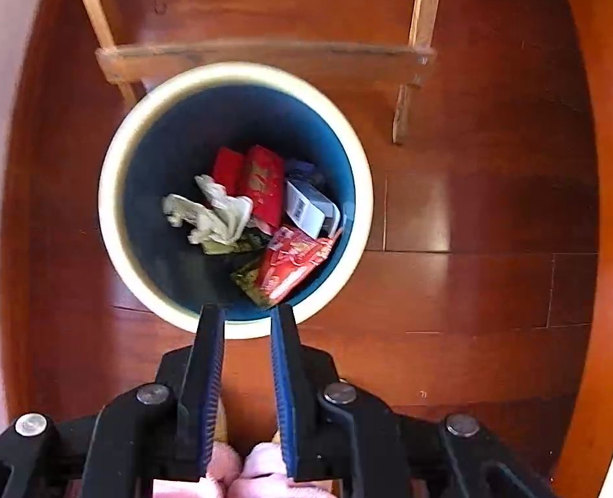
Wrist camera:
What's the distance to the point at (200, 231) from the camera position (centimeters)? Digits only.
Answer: 47.2
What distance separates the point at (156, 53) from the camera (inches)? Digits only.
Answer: 16.1
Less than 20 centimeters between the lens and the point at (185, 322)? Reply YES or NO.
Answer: NO
